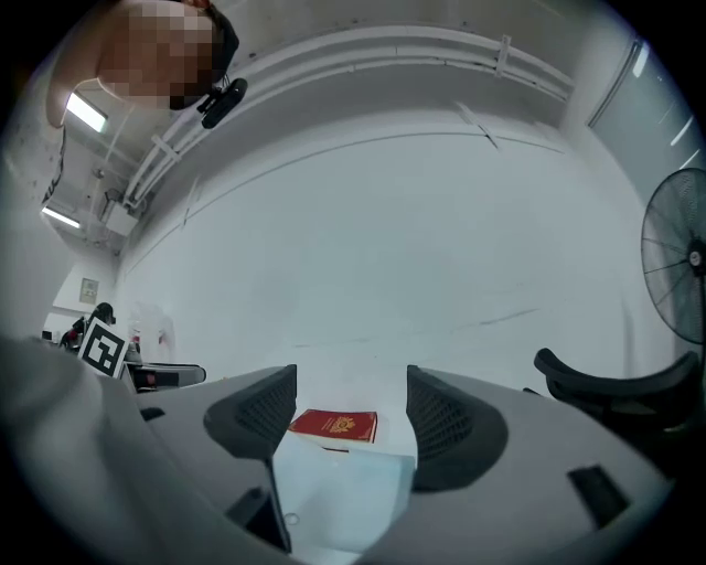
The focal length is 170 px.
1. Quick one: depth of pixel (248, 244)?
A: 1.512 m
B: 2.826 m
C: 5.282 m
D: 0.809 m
D
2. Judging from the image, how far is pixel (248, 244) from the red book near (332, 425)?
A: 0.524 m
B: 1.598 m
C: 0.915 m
C
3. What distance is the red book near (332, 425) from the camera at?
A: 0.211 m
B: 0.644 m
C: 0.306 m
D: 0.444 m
D
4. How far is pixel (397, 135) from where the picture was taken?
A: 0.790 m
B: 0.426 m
A
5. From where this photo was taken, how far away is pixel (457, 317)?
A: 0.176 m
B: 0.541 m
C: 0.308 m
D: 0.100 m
B
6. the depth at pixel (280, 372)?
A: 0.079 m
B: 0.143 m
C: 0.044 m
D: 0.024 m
A
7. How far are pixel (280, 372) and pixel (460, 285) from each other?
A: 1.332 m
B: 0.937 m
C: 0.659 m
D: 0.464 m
C
